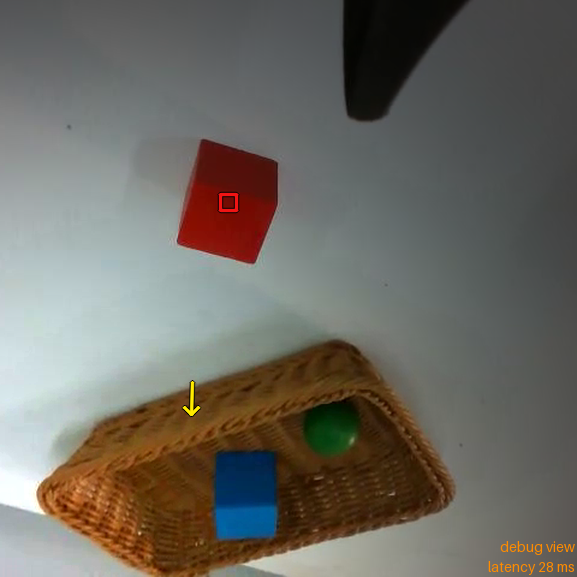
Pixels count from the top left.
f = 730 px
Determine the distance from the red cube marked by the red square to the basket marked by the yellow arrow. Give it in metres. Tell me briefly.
Roughly 0.211 m in a straight line.

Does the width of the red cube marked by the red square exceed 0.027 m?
Yes

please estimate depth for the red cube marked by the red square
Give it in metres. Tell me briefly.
Depth: 0.413 m.

